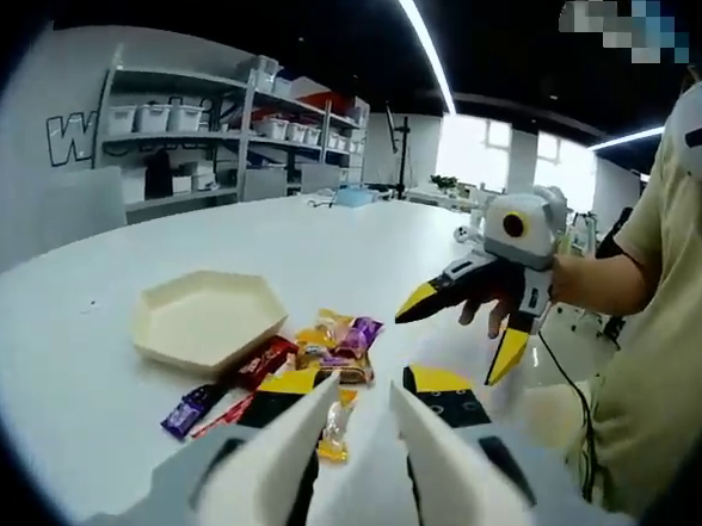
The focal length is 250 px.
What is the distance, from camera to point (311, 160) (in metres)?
3.565

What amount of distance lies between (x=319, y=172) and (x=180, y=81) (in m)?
1.825

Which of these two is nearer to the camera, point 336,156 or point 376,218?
point 376,218

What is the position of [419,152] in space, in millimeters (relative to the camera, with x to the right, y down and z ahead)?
(1460, -2380, 4894)

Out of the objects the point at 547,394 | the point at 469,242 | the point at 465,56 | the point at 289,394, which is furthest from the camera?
the point at 465,56

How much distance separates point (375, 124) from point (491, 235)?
17.548 ft

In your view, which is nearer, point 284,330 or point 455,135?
point 284,330

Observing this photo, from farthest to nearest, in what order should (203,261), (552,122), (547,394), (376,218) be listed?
(552,122)
(376,218)
(203,261)
(547,394)

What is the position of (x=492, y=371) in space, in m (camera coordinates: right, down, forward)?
(0.101, 0.079, 0.149)

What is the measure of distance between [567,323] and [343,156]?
13.293 ft

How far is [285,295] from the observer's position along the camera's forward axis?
1.258 feet

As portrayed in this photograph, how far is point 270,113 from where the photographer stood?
9.050 feet

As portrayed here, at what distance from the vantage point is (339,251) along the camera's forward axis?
0.601 metres

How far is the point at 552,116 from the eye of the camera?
284.1 centimetres

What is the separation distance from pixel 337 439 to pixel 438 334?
0.202 metres

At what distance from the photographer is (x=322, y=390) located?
0.090 m

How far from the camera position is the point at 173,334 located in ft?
0.800

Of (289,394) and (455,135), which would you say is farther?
(455,135)

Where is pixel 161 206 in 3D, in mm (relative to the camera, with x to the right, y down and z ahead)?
(-1787, -511, 1835)

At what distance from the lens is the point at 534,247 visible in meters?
0.188

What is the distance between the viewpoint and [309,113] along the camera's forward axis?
303.1 centimetres

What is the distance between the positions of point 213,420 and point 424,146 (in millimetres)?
5610

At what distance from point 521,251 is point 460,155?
17.630ft
